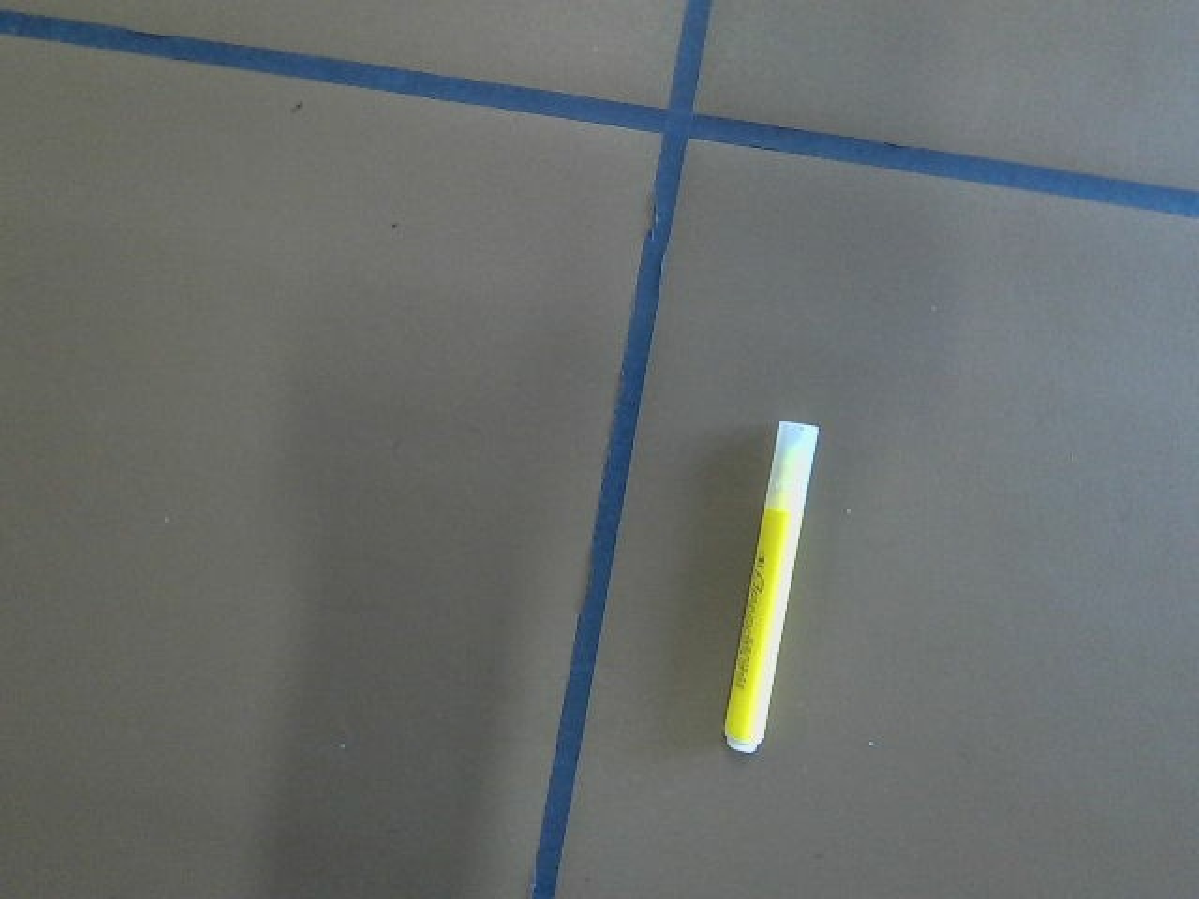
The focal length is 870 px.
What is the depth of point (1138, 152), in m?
0.349
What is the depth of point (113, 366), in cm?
36.8
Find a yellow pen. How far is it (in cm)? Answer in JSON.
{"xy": [797, 439], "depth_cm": 34.4}
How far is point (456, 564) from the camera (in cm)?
36.1
